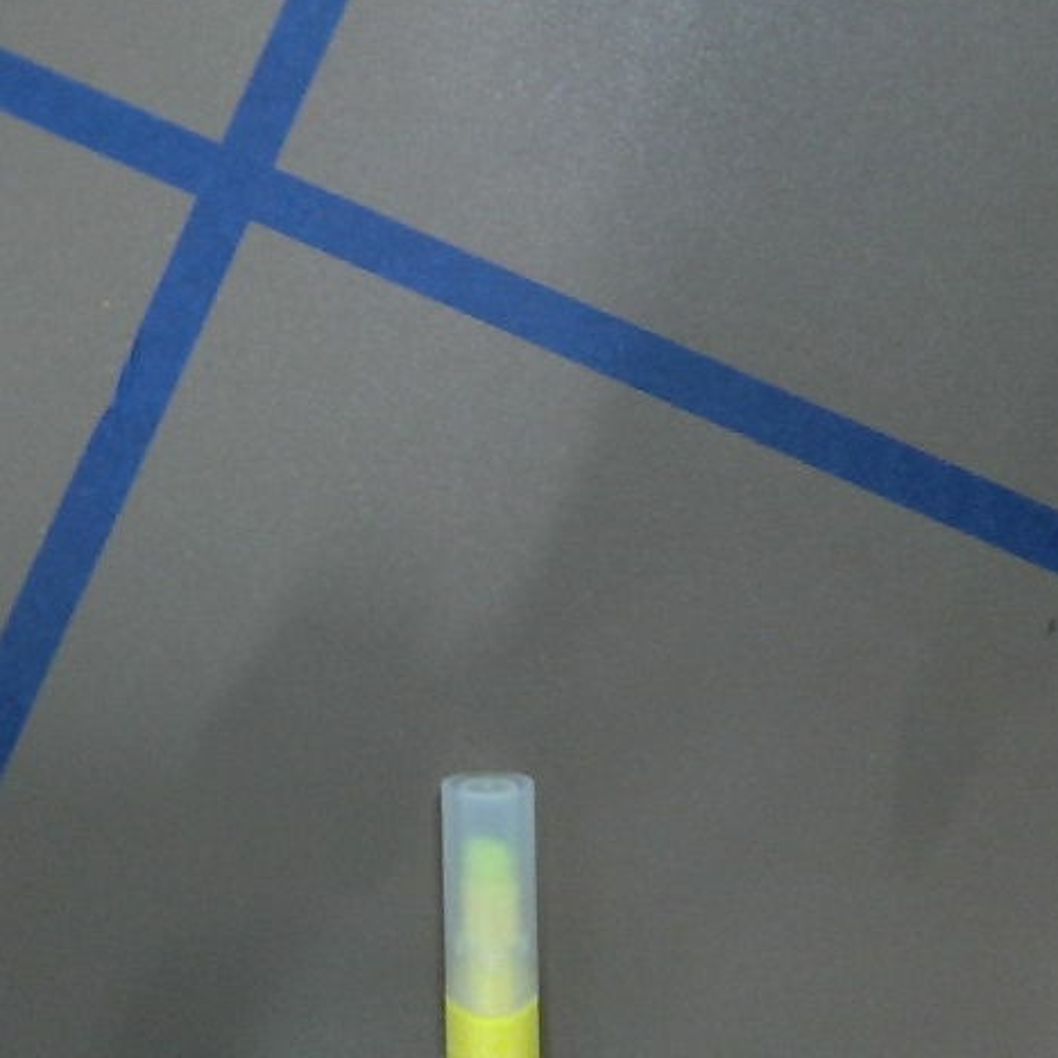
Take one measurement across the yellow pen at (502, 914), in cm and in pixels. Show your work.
True span: about 1.5 cm
Edge pixels: (444, 916), (534, 914)
Span in the image = sqrt((534 - 444)^2 + (916 - 914)^2) = 90 px
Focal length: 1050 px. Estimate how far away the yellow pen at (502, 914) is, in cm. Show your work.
Distance = focal length * true span / span in the image = 1050 * 1.5 / 90 = 17.5 cm
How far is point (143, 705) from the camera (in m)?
0.18
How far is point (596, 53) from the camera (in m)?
0.18
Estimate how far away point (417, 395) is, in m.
0.18
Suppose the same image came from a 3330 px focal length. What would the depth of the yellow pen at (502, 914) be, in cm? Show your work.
Distance = focal length * true span / span in the image = 3330 * 1.5 / 90 = 55.5 cm
